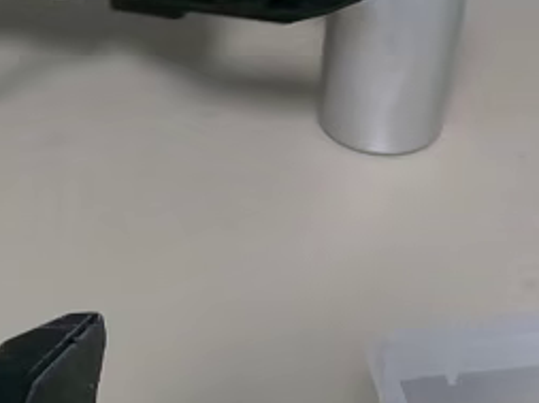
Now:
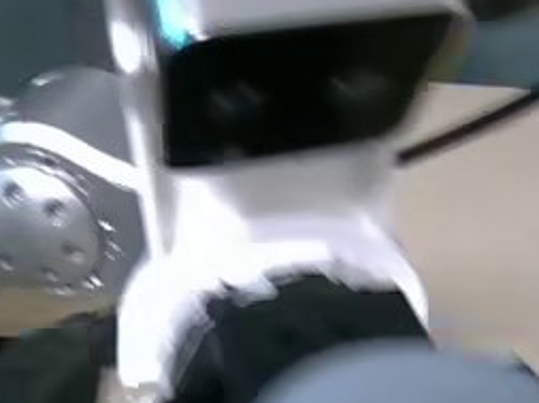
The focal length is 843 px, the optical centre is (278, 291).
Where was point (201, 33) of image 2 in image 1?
out of view
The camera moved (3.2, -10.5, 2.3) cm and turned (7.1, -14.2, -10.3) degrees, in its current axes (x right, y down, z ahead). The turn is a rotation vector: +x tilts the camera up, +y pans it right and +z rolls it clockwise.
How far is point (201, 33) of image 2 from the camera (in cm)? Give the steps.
In image 1: out of view, so can't triangulate
Depth by eye ≈ 12.1 cm
